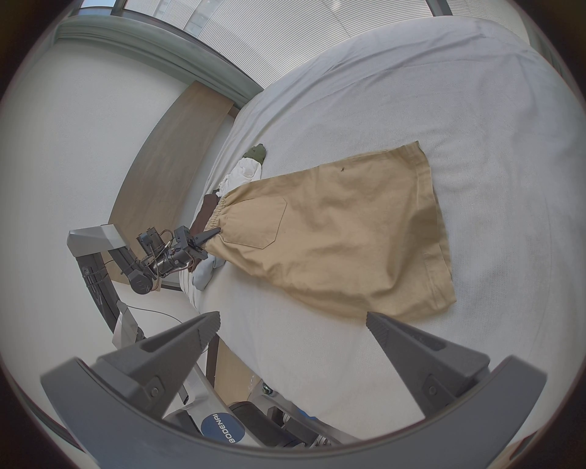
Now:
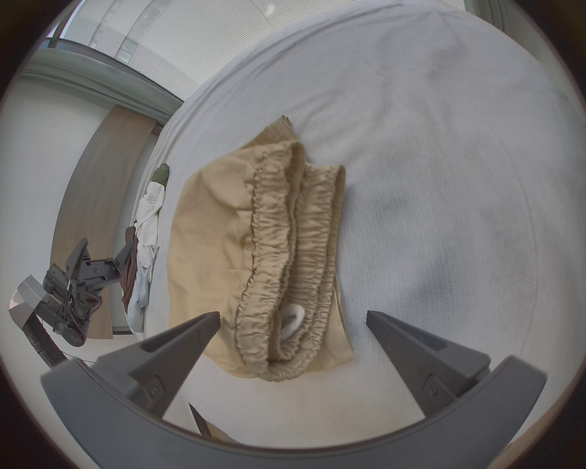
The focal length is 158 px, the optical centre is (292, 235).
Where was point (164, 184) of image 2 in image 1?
[261, 162]
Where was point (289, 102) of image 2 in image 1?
[413, 126]
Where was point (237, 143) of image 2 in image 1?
[364, 146]
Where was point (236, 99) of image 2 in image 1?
[350, 103]
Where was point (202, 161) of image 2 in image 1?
[319, 151]
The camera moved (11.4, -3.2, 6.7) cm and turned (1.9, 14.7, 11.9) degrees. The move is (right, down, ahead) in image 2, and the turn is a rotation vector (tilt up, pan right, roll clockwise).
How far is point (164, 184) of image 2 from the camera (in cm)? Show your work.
In image 1: (261, 162)
Lens distortion: too large to triangulate
Estimated depth ≈ 38.1 cm
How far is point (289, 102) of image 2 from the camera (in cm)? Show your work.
In image 1: (413, 126)
Lens distortion: too large to triangulate
Estimated depth ≈ 17.7 cm
